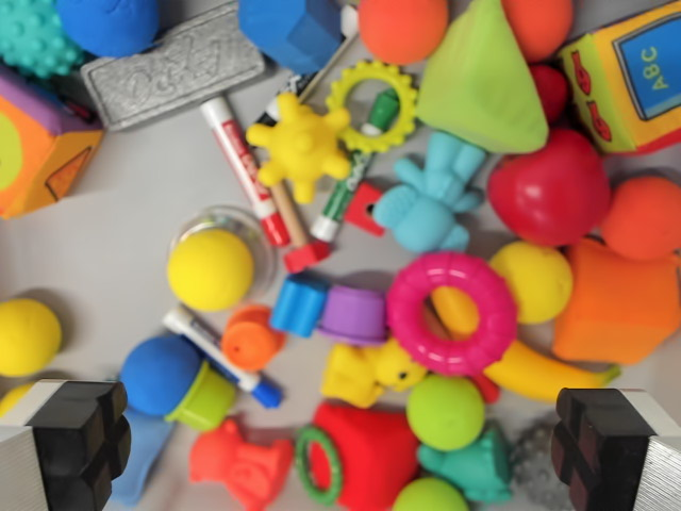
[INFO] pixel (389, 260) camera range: 44 cm
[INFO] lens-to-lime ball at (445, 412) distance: 42 cm
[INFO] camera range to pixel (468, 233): 43 cm
